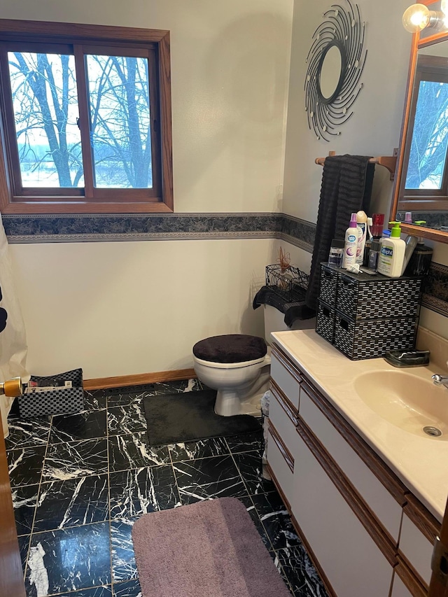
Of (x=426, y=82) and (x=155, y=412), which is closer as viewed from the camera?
(x=426, y=82)

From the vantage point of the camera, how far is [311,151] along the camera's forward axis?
2398mm

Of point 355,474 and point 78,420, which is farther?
point 78,420

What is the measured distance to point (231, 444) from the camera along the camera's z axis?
2.34 metres

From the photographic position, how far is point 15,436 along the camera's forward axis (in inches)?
94.4

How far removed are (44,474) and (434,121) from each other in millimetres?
2203

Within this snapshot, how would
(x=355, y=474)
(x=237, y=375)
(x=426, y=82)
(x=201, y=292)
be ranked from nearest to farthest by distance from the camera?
1. (x=355, y=474)
2. (x=426, y=82)
3. (x=237, y=375)
4. (x=201, y=292)

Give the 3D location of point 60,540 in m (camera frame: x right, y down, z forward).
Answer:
(-0.65, 0.96, 1.76)

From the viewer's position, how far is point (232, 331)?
9.96 feet

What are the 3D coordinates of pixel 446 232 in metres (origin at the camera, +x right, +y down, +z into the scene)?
(0.72, -0.21, 1.43)

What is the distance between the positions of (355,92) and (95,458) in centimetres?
211

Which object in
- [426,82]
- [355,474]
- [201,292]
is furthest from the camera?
[201,292]

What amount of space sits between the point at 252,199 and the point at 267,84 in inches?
26.6

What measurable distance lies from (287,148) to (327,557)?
2.19 meters

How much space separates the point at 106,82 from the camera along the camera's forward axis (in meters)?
2.54

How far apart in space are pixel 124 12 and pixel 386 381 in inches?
89.7

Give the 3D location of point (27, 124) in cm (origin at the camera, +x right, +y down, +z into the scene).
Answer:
(-111, -98, 250)

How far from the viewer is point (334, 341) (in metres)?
1.69

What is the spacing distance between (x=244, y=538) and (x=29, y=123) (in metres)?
2.39

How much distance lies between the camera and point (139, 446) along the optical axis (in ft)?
7.60

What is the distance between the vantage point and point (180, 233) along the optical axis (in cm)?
275

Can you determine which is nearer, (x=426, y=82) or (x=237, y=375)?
(x=426, y=82)

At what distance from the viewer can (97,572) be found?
162 cm
